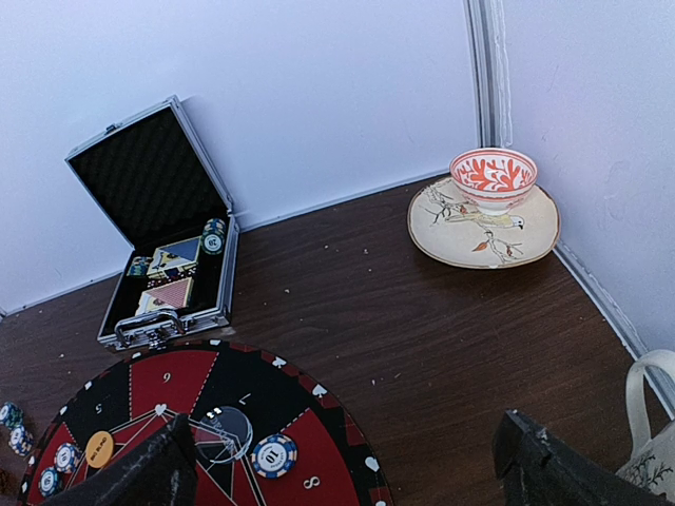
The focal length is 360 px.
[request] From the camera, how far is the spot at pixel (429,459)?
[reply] 25.4 centimetres
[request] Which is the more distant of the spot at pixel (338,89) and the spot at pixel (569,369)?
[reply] the spot at pixel (338,89)
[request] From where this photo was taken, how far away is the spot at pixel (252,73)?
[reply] 44.7 centimetres
